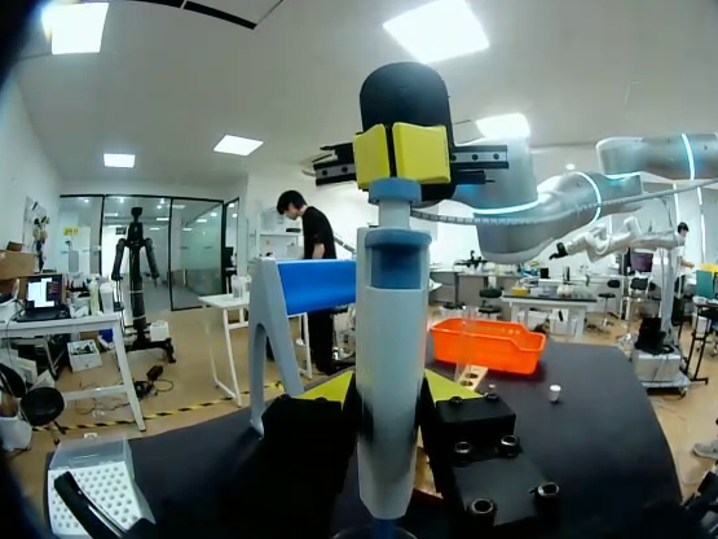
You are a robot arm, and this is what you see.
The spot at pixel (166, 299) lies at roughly 452cm from the camera.
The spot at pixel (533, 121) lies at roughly 236cm from the camera.
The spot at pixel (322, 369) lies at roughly 231cm from the camera.
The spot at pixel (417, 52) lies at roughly 155cm from the camera.
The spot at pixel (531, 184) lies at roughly 29cm from the camera.
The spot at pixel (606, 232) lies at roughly 185cm from the camera.
